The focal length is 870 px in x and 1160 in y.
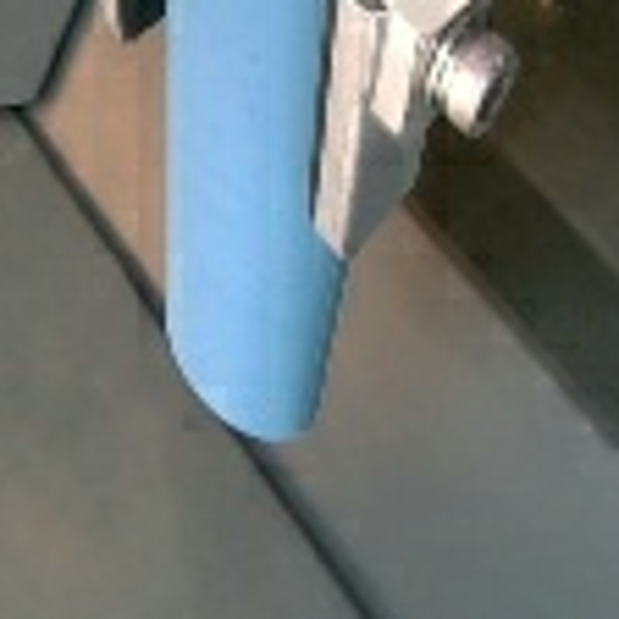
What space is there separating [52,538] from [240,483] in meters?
0.09

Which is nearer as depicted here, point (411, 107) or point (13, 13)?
point (411, 107)

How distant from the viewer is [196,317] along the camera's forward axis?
17.0cm

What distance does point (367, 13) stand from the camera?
10.5 centimetres

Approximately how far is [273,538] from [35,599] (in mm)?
104

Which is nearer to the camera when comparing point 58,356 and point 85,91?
point 58,356

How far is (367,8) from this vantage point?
105 mm

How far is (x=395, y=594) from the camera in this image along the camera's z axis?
0.37 metres

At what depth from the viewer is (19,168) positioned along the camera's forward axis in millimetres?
442

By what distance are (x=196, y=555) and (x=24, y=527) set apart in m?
0.08

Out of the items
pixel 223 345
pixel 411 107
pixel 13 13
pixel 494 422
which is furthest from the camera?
pixel 13 13

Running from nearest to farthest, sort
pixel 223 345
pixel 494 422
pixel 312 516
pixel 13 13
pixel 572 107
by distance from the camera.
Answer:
pixel 223 345, pixel 572 107, pixel 494 422, pixel 312 516, pixel 13 13

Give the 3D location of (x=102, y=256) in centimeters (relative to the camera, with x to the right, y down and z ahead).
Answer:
(-10.4, -2.0, 42.6)

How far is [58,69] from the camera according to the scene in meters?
0.44

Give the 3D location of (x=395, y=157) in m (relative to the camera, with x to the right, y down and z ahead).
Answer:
(0.012, -0.016, 0.125)

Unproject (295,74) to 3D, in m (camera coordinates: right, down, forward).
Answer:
(-0.002, -0.027, 0.129)

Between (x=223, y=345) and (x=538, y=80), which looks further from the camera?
(x=538, y=80)

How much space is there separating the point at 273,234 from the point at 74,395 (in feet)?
0.89

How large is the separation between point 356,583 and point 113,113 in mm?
207

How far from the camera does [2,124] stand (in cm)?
45.2

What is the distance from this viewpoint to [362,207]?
5.03 inches

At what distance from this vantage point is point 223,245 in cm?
15.4

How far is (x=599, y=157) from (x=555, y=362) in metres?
0.06
